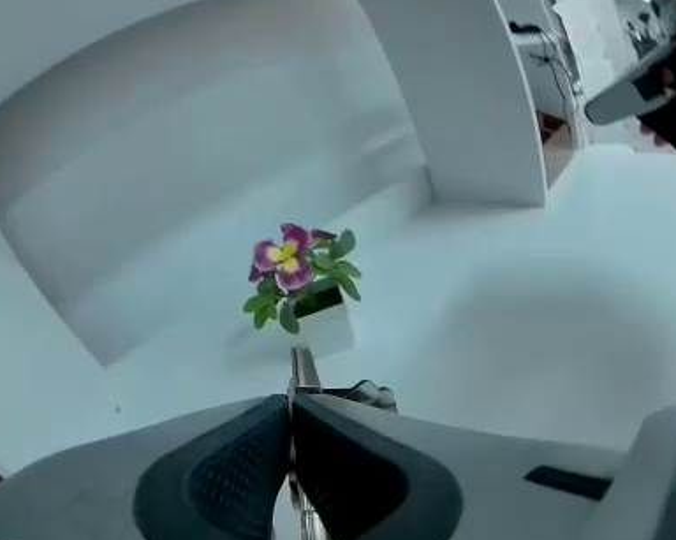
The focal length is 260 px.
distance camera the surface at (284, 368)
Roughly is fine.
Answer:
30 cm
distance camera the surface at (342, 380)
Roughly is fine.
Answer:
26 cm
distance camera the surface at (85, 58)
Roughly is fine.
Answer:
24 cm
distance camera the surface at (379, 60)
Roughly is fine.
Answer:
53 cm
